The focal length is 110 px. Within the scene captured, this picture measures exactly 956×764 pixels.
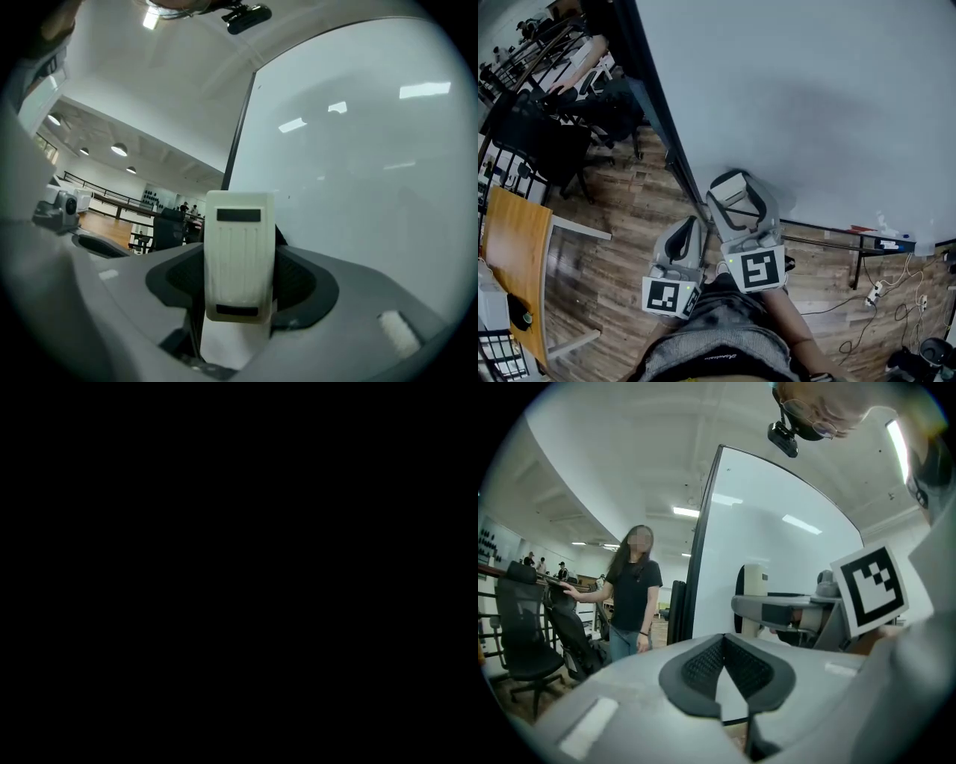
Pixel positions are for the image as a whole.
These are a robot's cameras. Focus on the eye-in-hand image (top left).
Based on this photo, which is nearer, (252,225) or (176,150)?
(252,225)

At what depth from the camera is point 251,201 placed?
0.082m

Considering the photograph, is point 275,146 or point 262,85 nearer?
point 275,146

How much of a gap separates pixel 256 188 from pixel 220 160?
273.3cm

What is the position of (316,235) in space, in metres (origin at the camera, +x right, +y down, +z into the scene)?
(0.076, 0.046, 0.096)

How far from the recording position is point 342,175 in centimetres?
9.2

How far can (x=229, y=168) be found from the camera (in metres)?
0.229

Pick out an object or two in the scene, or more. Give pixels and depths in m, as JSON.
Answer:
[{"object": "white eraser", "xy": [237, 254], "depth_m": 0.074}]

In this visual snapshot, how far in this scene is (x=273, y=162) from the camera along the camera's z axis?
16.0 cm

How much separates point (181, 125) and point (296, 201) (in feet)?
8.527

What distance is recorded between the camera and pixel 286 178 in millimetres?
139

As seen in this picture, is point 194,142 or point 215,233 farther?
point 194,142

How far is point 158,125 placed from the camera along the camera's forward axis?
169.0cm

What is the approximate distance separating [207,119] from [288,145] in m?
2.723

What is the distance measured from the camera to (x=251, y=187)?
0.177 metres

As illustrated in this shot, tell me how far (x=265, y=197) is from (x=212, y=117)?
9.329 feet

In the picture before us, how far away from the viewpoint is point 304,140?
5.24 inches

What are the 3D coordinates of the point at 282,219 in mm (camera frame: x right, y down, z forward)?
(50, 36, 127)
